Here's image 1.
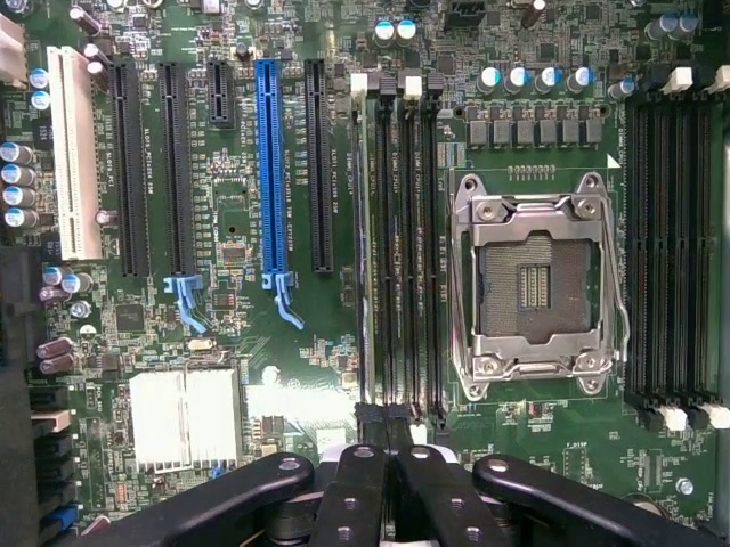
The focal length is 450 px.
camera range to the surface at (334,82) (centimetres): 19.9
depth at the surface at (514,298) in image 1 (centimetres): 20.5
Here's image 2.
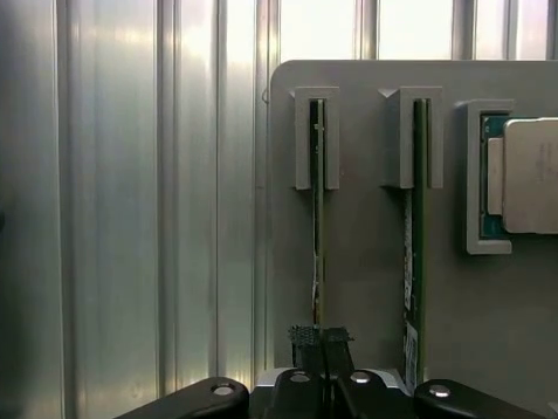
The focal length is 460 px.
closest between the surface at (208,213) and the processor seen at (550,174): processor seen at (550,174)
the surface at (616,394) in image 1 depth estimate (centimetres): 21.2
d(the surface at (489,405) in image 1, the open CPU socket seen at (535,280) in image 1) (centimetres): 6.2
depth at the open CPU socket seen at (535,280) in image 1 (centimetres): 20.5
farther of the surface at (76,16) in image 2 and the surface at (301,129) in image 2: surface at (76,16) in image 2
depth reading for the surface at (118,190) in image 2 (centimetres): 19.1
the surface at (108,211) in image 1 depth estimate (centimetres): 19.0
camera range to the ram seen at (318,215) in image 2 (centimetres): 16.7
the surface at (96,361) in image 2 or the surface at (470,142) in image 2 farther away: surface at (96,361) in image 2
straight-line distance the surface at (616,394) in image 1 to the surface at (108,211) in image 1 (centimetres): 24.5
